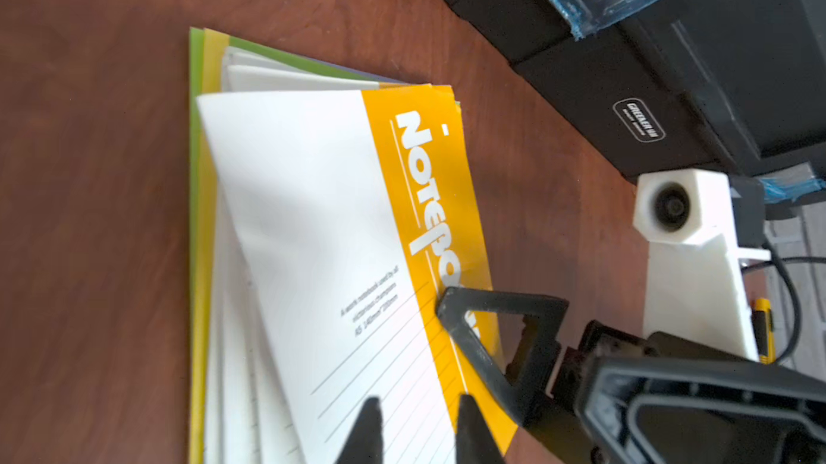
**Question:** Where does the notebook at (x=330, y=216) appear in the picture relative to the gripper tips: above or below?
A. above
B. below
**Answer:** A

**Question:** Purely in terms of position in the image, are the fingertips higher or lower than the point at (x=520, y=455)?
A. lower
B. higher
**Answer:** B

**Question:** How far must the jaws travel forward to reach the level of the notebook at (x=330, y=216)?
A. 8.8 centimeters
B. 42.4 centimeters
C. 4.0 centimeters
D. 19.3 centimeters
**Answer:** A

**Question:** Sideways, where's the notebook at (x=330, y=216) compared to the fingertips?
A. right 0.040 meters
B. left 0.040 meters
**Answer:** B

